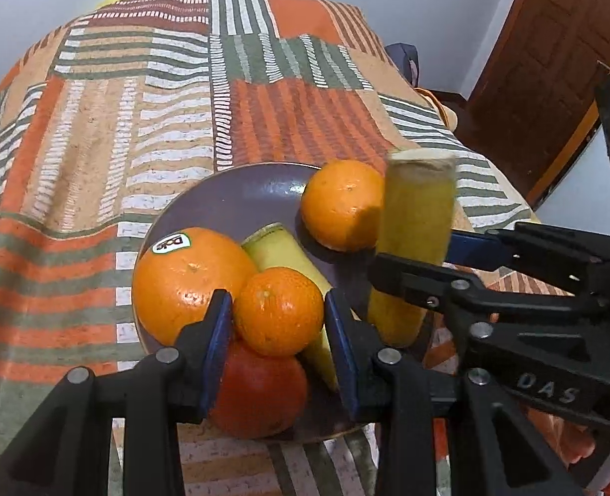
Input: Estimate the real-world distance between the surface at (284,403) and the surface at (405,136). In mm, please.
Output: 319 millimeters
Input: In terms of distance from the camera, by what margin does the surface at (378,154) exceed the surface at (294,294)? In mm, please.
Output: 175 millimeters
Input: Tell me which of the surface at (405,136) and the surface at (284,403) sits nearer to the lens.
Output: the surface at (284,403)
Input: What is the depth value of the surface at (381,87)? In mm, please.
Output: 389 millimeters
Input: What is the direct line distance between the surface at (425,99) and the surface at (141,375)? In mm, please.
Output: 522 millimeters
Input: Next, the distance between the surface at (378,154) and the surface at (381,87). In mm, please.
Output: 172 millimeters
Input: Please identify which of the surface at (425,99) and the surface at (141,375) is nearest the camera.
Output: the surface at (141,375)
